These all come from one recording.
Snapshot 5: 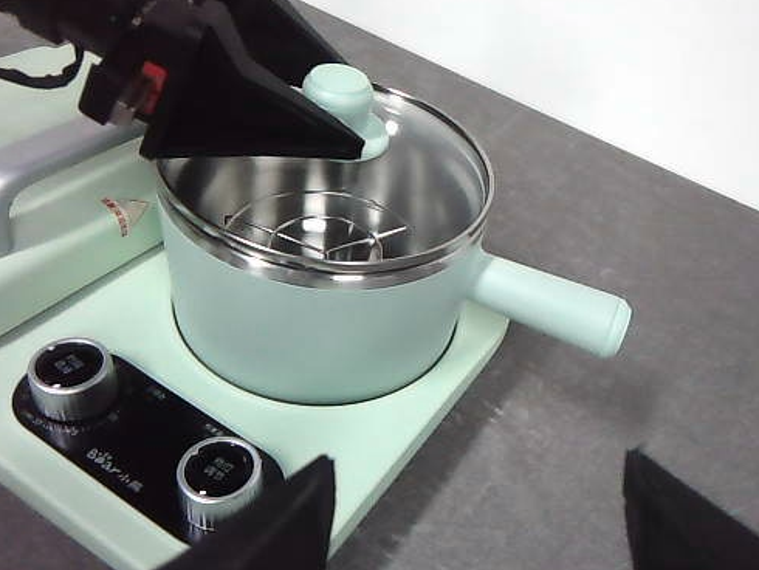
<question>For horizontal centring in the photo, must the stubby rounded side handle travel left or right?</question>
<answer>left</answer>
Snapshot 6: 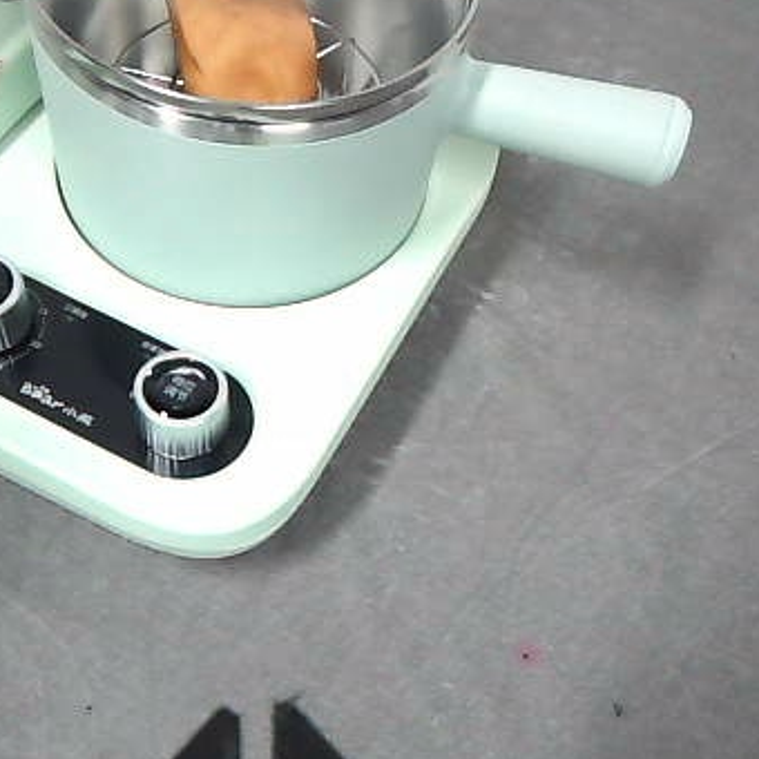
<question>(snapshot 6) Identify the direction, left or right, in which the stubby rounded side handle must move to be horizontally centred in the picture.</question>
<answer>left</answer>
